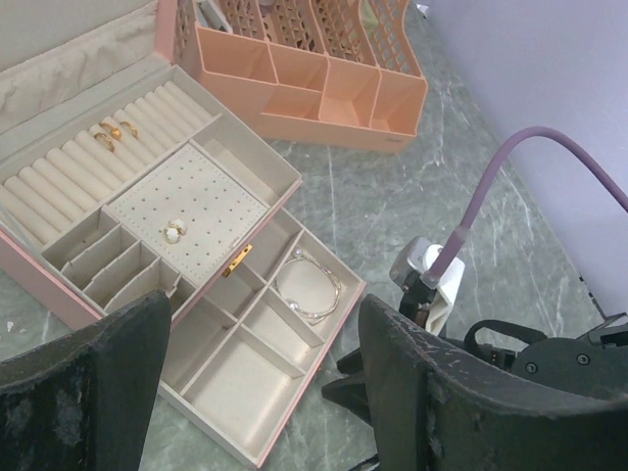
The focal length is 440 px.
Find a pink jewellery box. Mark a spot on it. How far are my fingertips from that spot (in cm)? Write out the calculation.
Where the fingertips would meet: at (263, 299), depth ≈ 14.9 cm
Pink jewellery box: at (122, 189), depth ≈ 34.8 cm
Ahead = object depth − fingertip depth = 34.8 − 14.9 = 19.9 cm
Right of the fingertips ≈ -12.0 cm
Down from the fingertips ≈ -6.4 cm
Total distance = √(ahead² + right² + down²) = √(19.9² + (-12.0)² + (-6.4)²) = 24.1 cm
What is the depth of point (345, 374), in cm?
45.3
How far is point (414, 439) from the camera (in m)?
0.088
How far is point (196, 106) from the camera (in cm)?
43.2
